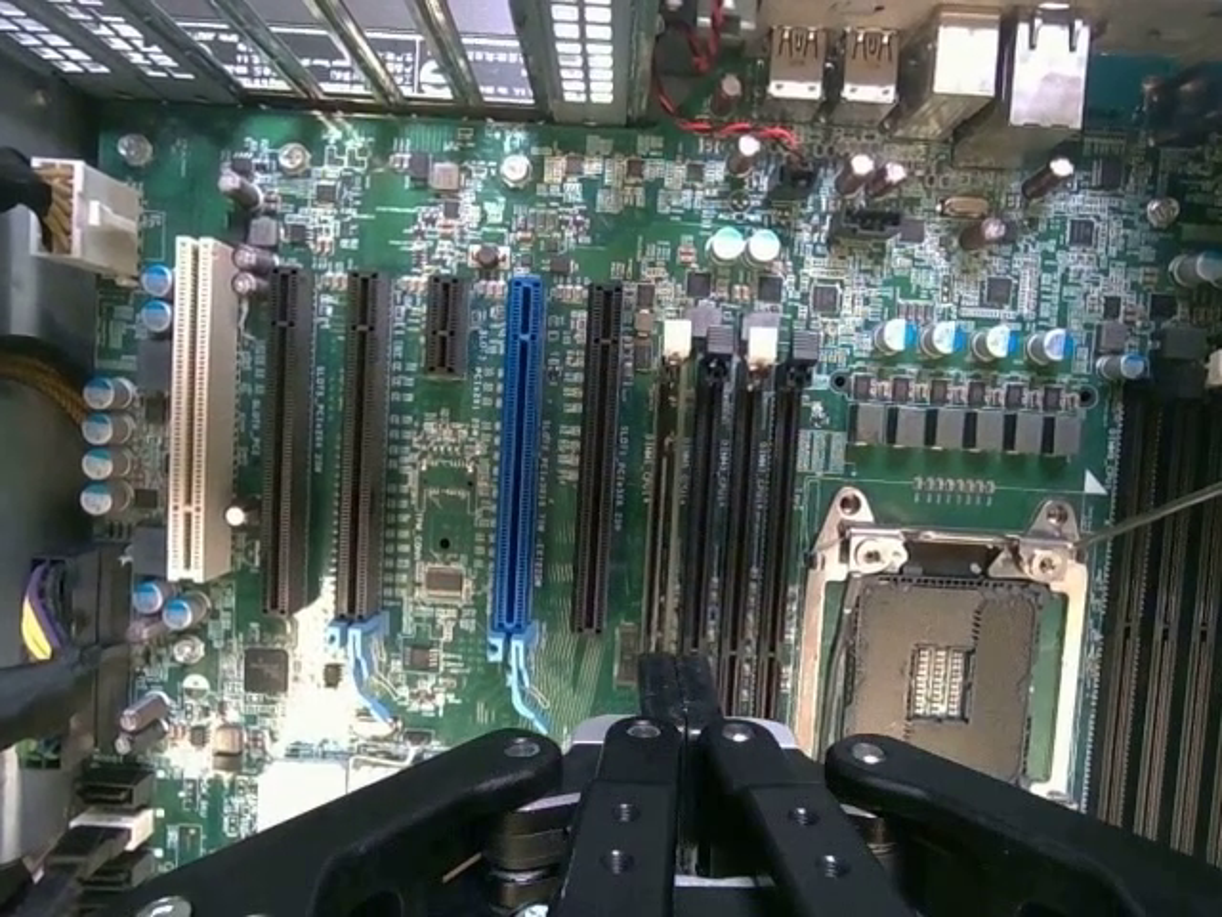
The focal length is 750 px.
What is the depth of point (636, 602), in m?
0.20
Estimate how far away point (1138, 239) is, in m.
0.20
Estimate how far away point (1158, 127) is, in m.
0.20
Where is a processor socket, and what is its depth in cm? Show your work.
Location: (946, 669)
Edges: (802, 626), (1082, 651)
Size in the image = sqrt((1082 - 802)**2 + (651 - 626)**2) = 281 px
Physical size ~ 7.7 cm
Depth = focal length * physical size / size in the image = 750 * 7.7 / 281 = 20.6 cm
